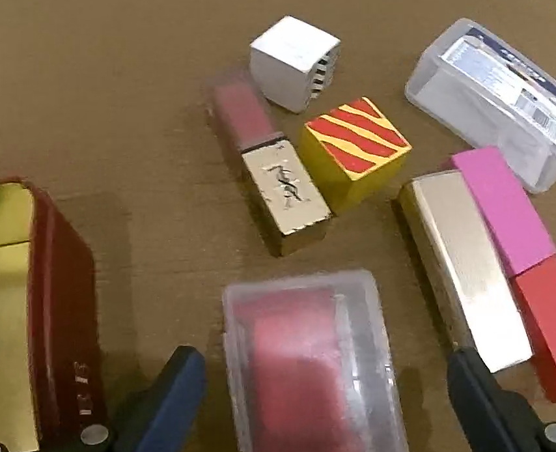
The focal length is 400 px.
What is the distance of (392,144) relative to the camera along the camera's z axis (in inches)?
5.92

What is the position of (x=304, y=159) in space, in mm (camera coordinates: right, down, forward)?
(10, -27, 163)

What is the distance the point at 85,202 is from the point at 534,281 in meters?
0.199

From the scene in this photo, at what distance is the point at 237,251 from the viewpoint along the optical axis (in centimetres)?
16.4

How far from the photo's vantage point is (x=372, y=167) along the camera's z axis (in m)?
0.146

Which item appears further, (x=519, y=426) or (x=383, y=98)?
(x=383, y=98)

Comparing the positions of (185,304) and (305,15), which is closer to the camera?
(185,304)

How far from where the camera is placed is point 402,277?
16.1 cm

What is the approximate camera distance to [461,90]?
17.0 centimetres

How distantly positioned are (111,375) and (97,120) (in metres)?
0.127

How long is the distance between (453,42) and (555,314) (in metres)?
0.139

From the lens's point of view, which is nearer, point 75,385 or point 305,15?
point 75,385

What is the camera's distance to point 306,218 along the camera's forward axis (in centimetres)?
14.8

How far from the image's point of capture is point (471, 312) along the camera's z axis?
0.442 feet

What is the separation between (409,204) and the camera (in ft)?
0.527

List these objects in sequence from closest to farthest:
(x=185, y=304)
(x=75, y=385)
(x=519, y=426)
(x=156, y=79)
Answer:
(x=519, y=426) → (x=75, y=385) → (x=185, y=304) → (x=156, y=79)

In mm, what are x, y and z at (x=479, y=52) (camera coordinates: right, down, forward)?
(99, -90, 172)

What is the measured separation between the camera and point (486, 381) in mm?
83

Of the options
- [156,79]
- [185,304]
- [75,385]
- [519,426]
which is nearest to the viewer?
[519,426]

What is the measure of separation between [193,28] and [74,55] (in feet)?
0.253

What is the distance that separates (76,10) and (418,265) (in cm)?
28.2

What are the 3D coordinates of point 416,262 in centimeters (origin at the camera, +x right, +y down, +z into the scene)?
(5.9, 1.5, 16.4)

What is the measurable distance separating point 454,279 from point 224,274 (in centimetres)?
9.0
